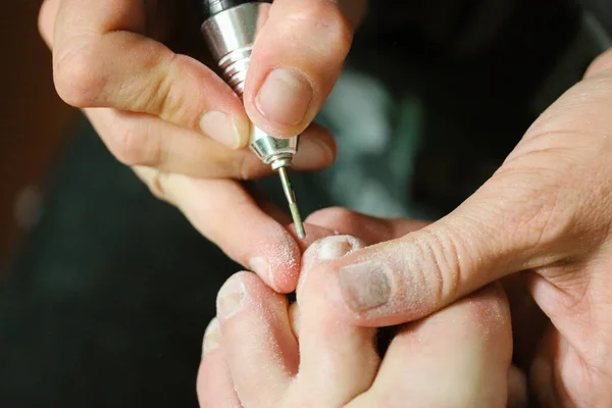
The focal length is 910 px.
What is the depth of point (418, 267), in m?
0.23
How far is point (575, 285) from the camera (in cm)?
25.1
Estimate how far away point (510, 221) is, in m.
0.23
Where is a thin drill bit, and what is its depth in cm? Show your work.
Position in the image: (292, 202)
Endpoints: (281, 167), (302, 239)
Size in pixels = √((302 − 281)² + (239 − 167)²) = 75 px
Actual size ≈ 2.1 cm
Distance = focal length × actual size ÷ size in pixels = 910 × 2.1 ÷ 75 = 25.5 cm
